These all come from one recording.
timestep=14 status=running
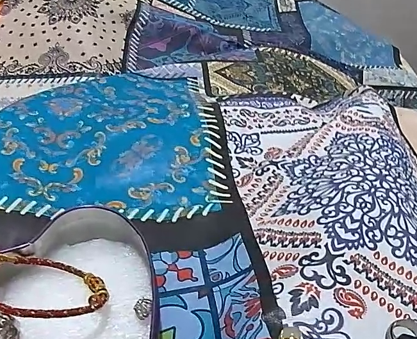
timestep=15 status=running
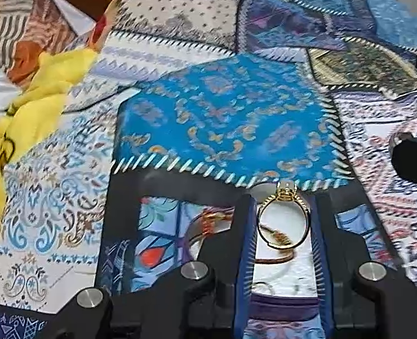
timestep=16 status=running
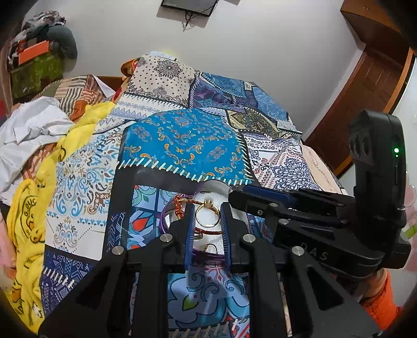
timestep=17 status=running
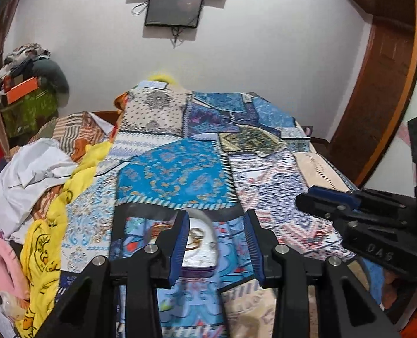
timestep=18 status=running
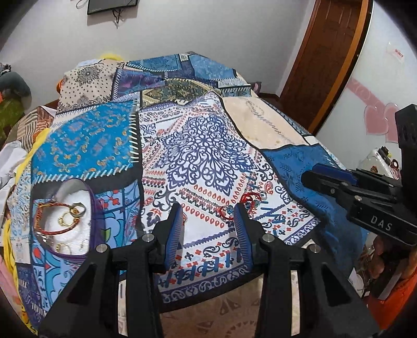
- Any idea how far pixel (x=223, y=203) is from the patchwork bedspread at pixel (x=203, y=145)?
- about 7.5 cm
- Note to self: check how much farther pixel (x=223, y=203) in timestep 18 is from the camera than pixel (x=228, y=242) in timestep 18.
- about 2.6 cm
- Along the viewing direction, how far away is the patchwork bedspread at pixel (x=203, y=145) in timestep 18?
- about 19.1 cm
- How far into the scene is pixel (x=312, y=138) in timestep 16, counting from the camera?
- about 193.7 cm
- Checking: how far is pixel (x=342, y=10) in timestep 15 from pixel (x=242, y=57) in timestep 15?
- about 44.4 cm
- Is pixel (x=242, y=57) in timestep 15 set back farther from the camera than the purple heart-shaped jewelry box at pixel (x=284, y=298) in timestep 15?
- yes
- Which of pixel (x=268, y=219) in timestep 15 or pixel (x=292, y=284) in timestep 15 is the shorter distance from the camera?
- pixel (x=292, y=284) in timestep 15
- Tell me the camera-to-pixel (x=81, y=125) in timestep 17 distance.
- about 76.4 cm
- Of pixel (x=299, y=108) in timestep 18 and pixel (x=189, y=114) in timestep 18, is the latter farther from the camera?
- no
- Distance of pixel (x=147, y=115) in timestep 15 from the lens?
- about 31.1 cm
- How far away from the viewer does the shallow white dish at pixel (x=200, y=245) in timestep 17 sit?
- about 22.4 cm
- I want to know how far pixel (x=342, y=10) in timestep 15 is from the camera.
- about 71.9 cm
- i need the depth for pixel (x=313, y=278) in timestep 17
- about 6.0 cm
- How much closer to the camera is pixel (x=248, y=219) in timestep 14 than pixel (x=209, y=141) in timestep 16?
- 4.3 cm
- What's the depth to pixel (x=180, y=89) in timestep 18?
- about 41.6 cm
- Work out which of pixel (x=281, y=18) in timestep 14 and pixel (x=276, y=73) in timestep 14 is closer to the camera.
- pixel (x=276, y=73) in timestep 14
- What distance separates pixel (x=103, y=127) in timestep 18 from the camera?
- about 23.6 cm
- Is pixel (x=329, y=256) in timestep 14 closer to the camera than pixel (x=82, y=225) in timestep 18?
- no
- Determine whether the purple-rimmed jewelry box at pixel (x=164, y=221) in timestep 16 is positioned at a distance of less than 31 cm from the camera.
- yes
